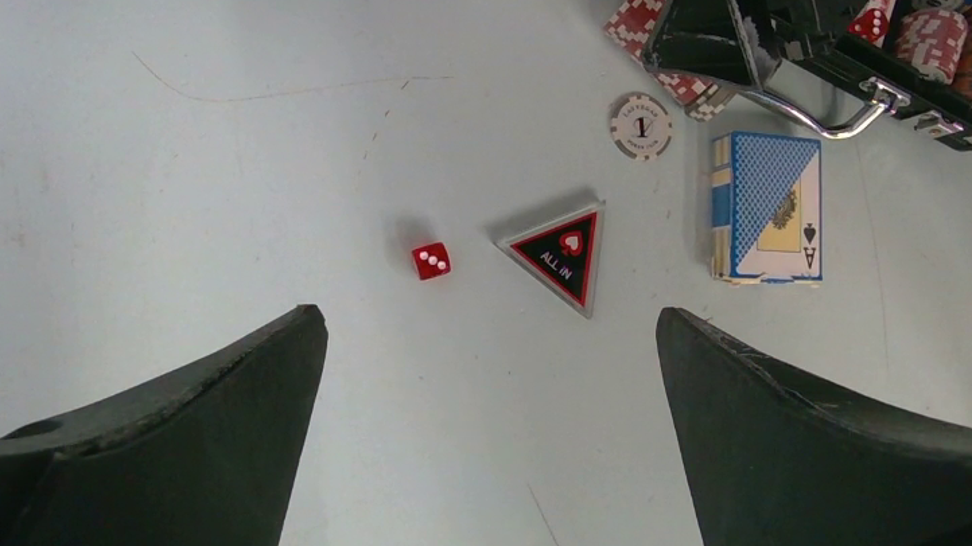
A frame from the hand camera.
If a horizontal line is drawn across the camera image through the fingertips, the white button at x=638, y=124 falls above it.
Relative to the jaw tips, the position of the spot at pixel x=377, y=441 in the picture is lower.
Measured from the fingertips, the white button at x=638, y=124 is 244 mm away.
